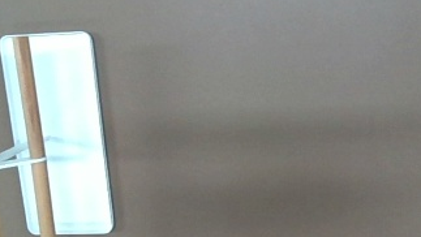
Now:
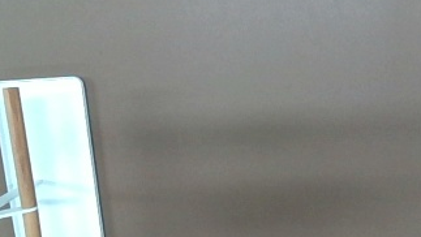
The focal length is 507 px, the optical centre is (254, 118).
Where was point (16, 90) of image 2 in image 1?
[25, 39]
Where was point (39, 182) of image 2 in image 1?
[47, 138]
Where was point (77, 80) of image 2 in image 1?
[86, 34]
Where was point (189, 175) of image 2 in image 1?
[197, 133]
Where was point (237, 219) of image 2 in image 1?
[244, 178]
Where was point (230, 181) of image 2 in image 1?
[237, 140]
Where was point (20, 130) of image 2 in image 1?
[29, 80]
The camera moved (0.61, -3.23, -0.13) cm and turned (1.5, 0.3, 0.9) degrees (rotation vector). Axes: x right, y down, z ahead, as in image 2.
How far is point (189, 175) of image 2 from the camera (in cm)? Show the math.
Same point in image 1: (197, 133)
Lens distortion: small
Corrected for the turn = (197, 133) rotated by (-1.5, -0.3, -0.9) degrees = (195, 147)
Shift in y = 147 − 175 = -28 px
Pixels from centre = 147 − 118 = 29 px
Depth = (focal length × move down − pixels from centre × move ahead) ÷ shift = (507 × (-3.23) − 29 × (-0.13)) ÷ (-28) = (-1637.61 − (-3.77)) ÷ (-28) = -1633.84 ÷ (-28) = 58.4 cm
